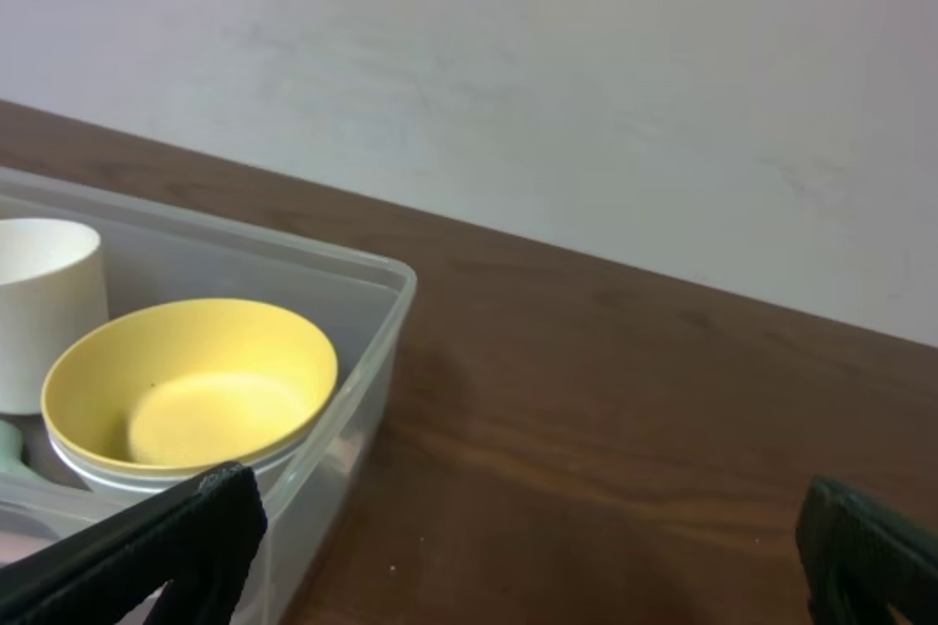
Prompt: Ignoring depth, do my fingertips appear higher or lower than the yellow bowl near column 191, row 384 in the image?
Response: Lower

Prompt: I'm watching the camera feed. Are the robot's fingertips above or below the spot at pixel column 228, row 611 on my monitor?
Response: Above

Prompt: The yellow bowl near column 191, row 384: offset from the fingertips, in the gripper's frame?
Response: Left by 16.9 centimeters; down by 8.2 centimeters; forward by 17.1 centimeters

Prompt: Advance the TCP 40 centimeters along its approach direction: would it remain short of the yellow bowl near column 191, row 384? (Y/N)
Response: N

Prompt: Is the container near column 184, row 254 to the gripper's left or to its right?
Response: Left

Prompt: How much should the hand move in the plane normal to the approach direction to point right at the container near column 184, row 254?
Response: Left by 19.1 centimeters; down by 3.1 centimeters

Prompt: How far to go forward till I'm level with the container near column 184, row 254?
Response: About 22.7 centimeters

